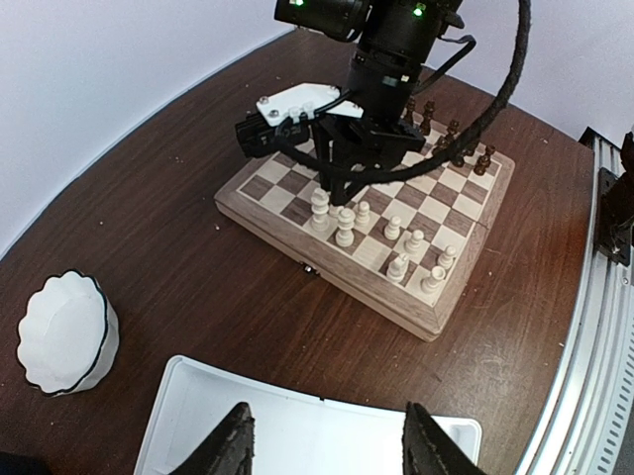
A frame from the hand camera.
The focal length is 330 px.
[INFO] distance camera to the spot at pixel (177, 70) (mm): 525
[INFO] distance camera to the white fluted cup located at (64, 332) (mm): 297
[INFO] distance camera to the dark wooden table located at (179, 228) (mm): 378
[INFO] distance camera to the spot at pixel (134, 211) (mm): 393
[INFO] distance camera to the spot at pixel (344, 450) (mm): 253
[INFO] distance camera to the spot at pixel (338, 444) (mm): 256
